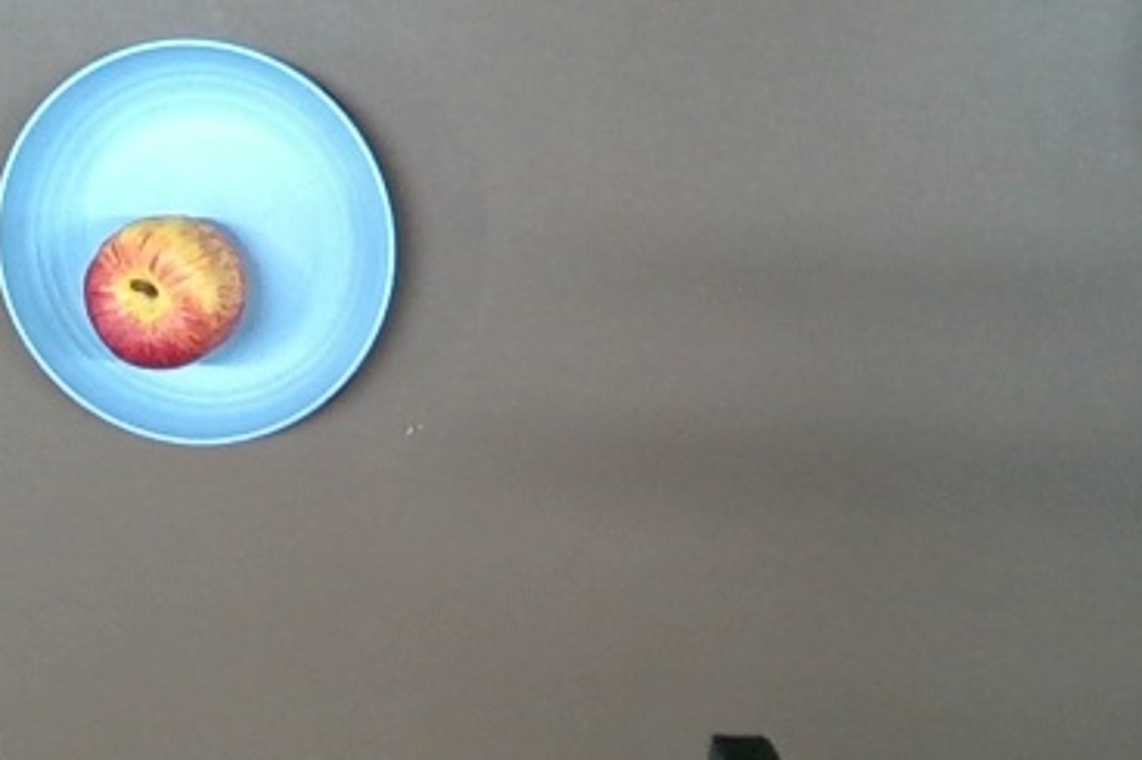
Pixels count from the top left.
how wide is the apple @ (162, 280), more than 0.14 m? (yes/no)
No

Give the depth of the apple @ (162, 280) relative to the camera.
55.5 cm

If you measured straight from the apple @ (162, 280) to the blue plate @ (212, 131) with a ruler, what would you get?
9.0 cm

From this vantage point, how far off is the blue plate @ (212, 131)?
59.9 cm

